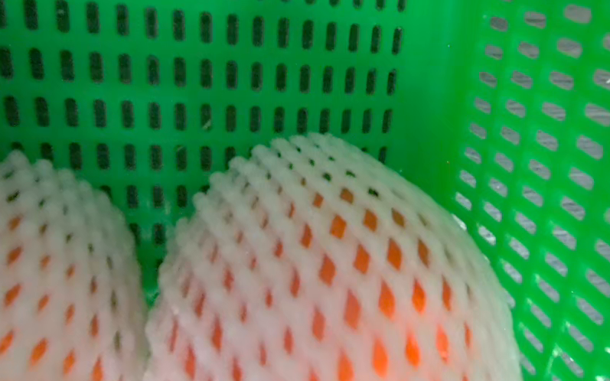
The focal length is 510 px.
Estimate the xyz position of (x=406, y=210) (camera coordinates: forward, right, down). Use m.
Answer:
(0.111, 0.023, 0.004)

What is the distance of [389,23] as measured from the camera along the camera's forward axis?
0.454ft

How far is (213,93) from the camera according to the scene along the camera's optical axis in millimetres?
140

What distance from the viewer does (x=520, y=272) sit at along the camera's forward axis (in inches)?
4.95

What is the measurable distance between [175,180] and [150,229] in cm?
1.6

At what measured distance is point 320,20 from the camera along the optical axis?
13.5cm

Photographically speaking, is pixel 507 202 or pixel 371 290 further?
pixel 507 202

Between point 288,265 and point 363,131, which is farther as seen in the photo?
point 363,131

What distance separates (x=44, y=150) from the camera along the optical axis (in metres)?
0.142

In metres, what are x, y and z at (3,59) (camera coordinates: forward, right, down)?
(0.132, -0.071, -0.030)

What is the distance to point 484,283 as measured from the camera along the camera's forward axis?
4.30 inches

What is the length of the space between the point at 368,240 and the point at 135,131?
2.84 inches

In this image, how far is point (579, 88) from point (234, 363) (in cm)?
8.8

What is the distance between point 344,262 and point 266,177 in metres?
0.032

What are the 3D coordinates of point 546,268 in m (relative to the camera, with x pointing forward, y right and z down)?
(0.118, 0.058, 0.017)

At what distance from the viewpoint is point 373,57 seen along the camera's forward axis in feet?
0.466

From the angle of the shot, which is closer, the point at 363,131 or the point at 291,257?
the point at 291,257

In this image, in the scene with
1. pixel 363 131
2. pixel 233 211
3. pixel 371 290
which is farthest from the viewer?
pixel 363 131

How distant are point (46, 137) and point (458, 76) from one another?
11.0 centimetres

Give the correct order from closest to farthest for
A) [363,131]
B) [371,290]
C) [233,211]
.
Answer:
[371,290] → [233,211] → [363,131]

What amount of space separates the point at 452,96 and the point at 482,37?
2.0 centimetres

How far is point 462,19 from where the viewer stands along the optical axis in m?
0.133

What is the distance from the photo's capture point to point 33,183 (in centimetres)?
13.1
